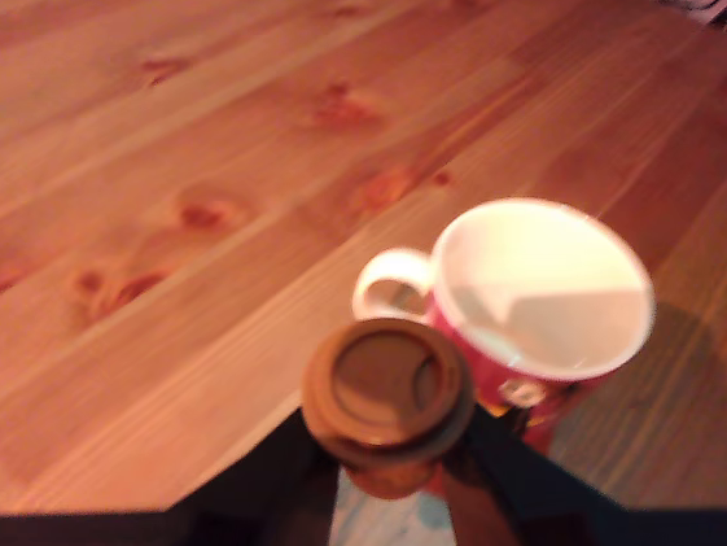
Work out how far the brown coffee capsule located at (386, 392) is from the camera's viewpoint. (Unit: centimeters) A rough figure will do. 10 cm
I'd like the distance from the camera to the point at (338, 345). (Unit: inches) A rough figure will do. 4 in
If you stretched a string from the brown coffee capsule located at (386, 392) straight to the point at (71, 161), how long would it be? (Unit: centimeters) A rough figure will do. 32 cm
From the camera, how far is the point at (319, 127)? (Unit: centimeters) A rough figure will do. 40 cm
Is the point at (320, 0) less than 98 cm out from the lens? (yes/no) Yes
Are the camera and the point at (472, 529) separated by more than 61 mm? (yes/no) Yes
